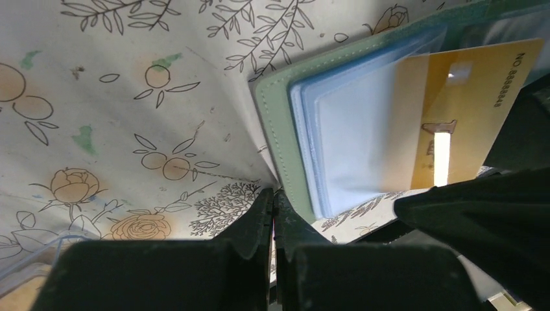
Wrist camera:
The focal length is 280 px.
How much distance separates the camera from the spot at pixel (318,57) (m)? No need to be exact. Tell me briefly. Close to 0.11m.
Looking at this photo, what's the depth of the spot at pixel (75,172) (m)? No need to be exact. Answer in a sentence. The depth is 0.11m.
Which is the more distant of the spot at pixel (264,91) and the spot at pixel (129,218)? Answer in a sentence. The spot at pixel (129,218) lies farther out.
What's the z-distance of the spot at pixel (141,50) from the camera (m)? No need to be exact. Answer in a sentence. Its depth is about 0.09m.
Say the depth of the spot at pixel (58,253). Answer in m. No need to be exact. Tell me briefly. Estimated at 0.13m.
